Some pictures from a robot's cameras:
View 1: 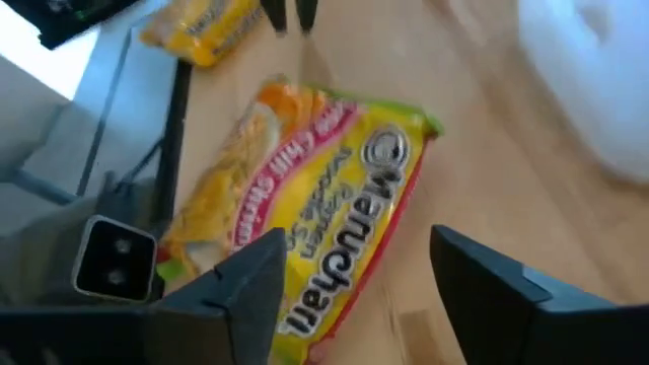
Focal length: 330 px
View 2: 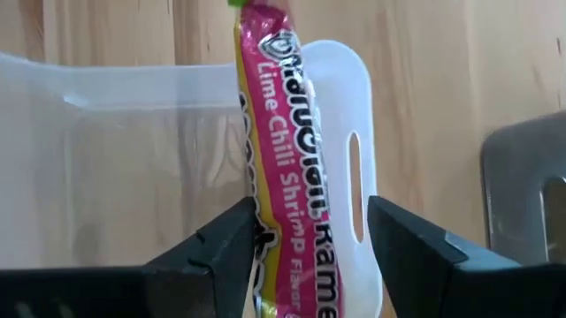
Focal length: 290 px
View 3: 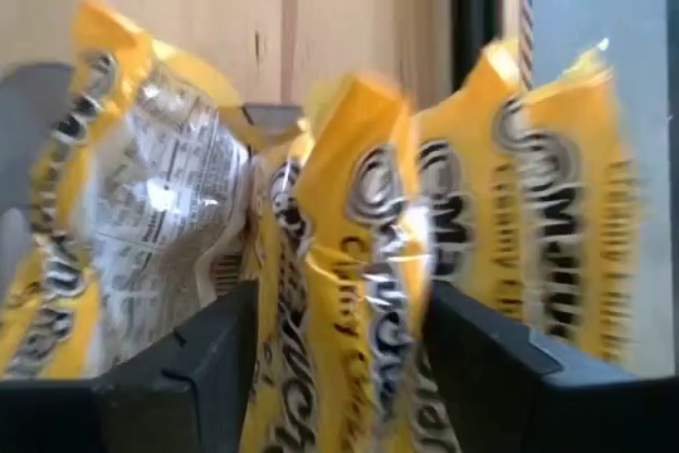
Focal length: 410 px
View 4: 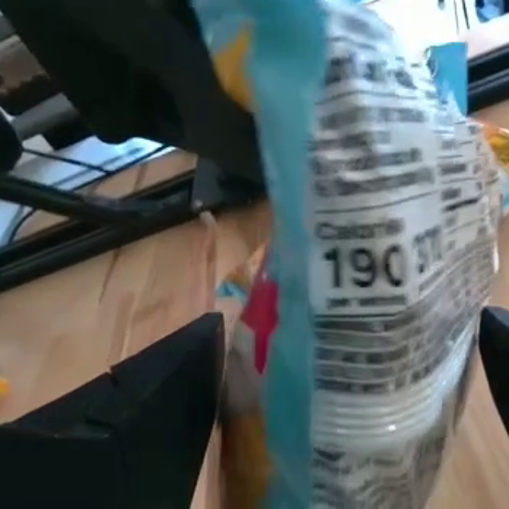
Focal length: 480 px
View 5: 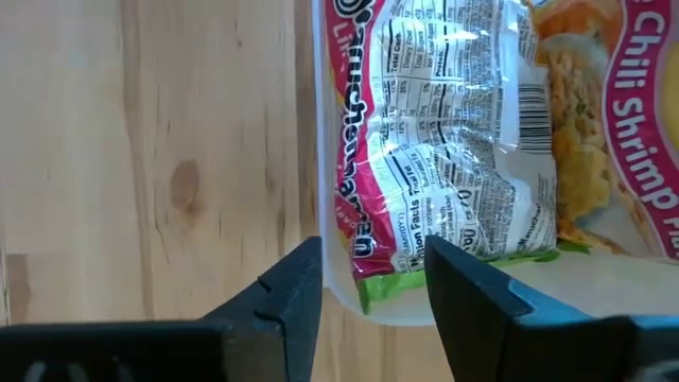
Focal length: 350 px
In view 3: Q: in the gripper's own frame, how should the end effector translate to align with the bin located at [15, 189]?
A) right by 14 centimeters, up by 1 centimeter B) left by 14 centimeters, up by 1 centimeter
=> B) left by 14 centimeters, up by 1 centimeter
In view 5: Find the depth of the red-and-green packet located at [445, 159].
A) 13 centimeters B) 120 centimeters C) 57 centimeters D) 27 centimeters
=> A) 13 centimeters
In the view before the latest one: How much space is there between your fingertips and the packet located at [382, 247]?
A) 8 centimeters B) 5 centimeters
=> B) 5 centimeters
